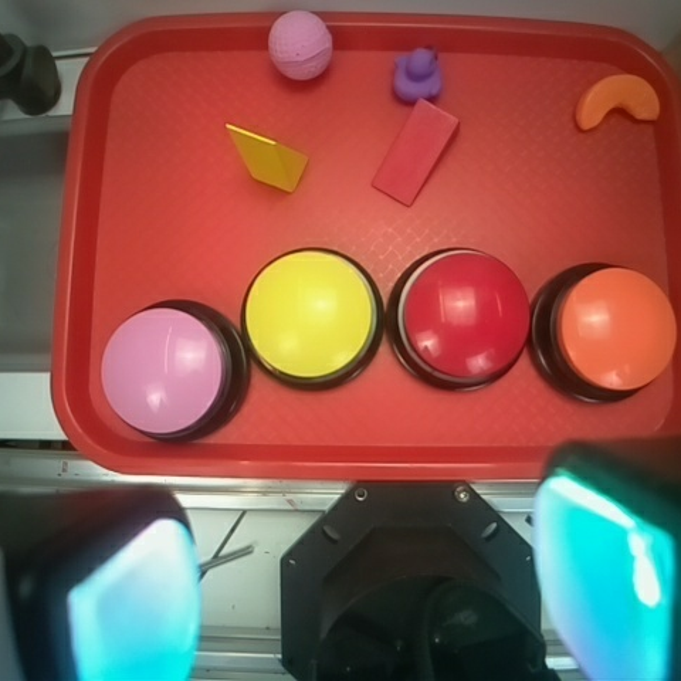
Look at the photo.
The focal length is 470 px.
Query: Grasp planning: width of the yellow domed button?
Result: About 3.1 inches
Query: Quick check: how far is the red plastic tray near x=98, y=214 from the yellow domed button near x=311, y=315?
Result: About 6.5 inches
